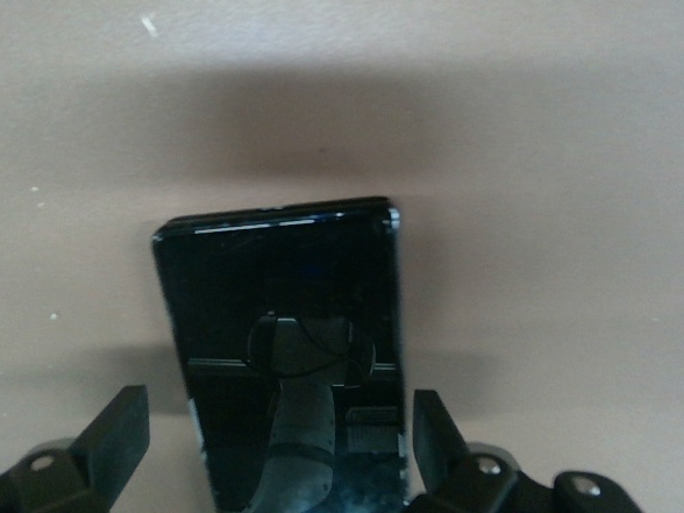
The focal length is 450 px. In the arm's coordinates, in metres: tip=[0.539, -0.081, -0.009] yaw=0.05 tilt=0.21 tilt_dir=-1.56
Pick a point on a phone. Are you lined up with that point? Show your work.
Phone: at (282, 294)
Where the gripper would land: (285, 399)
Offset right in the picture ≈ 0.002 m
Offset up in the picture ≈ 0.050 m
Picture right, in the arm's axes = (cos(yaw), sin(yaw)) = (cos(0.05), sin(0.05)) = (0.999, 0.050)
Picture up, in the arm's axes = (-sin(yaw), cos(yaw)) = (-0.050, 0.999)
Move = offset right · picture right + offset up · picture up = 0.002 · (0.999, 0.050) + 0.050 · (-0.050, 0.999) = (-0.001, 0.050) m
Target = tip + move = (0.539, -0.081) + (-0.001, 0.050) = (0.538, -0.031) m
Length of the move = √((-0.001)² + 0.050²) = 0.050 m
Lined up (within 0.02 m)? 0.050 ≥ 0.02, so no
